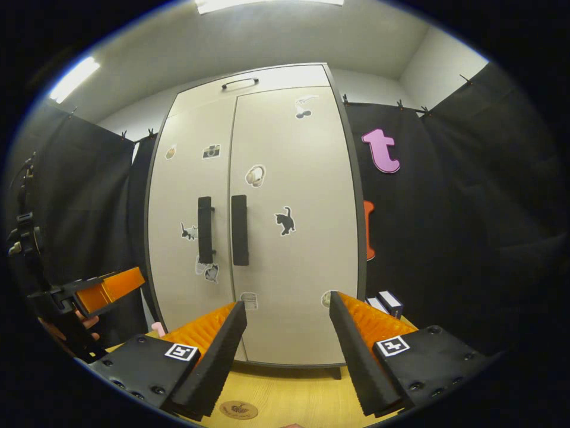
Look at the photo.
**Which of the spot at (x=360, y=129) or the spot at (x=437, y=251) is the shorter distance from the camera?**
The spot at (x=437, y=251)

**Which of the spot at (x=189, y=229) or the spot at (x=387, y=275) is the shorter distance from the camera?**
The spot at (x=189, y=229)

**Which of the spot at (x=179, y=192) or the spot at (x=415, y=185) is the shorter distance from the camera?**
The spot at (x=179, y=192)

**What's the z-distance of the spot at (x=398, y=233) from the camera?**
772 mm

